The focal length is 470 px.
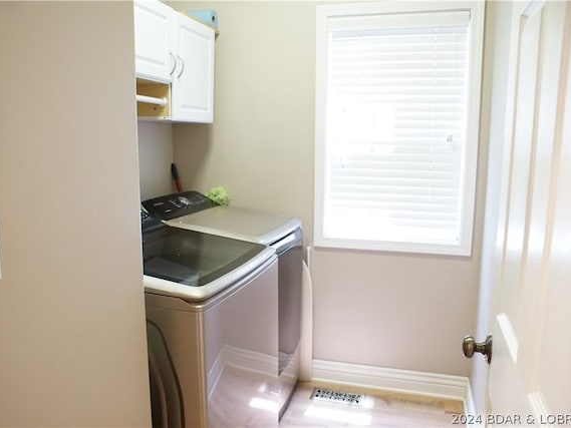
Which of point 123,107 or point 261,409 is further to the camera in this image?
point 261,409

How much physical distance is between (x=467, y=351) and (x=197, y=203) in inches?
69.5

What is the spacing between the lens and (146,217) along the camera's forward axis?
6.93 ft

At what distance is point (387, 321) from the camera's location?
8.78 feet

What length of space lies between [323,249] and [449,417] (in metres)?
1.10

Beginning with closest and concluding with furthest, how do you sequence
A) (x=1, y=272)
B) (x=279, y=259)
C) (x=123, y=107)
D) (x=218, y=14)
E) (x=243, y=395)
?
(x=1, y=272) → (x=123, y=107) → (x=243, y=395) → (x=279, y=259) → (x=218, y=14)

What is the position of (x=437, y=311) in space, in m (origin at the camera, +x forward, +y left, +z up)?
(2.60, -0.83, -0.54)

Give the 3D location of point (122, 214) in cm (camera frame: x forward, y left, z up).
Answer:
(105, 36, 0)

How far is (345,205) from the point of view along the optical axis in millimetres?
2687

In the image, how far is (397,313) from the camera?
2656mm

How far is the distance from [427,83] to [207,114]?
1.19 m

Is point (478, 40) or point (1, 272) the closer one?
point (1, 272)

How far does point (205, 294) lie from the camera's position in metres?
1.41

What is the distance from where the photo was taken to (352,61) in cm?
255

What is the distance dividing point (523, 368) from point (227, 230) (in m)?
1.46

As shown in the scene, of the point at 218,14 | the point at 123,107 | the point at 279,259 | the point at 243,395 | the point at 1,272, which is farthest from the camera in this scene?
the point at 218,14

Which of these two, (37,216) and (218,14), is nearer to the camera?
(37,216)

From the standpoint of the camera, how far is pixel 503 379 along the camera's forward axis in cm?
100

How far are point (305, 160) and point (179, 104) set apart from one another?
75 cm

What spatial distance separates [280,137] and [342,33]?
0.65 metres

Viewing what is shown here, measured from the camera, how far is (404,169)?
2.57 meters

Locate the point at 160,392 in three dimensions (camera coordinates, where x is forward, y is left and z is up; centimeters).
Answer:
(148, 39, -56)

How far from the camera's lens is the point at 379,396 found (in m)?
2.66
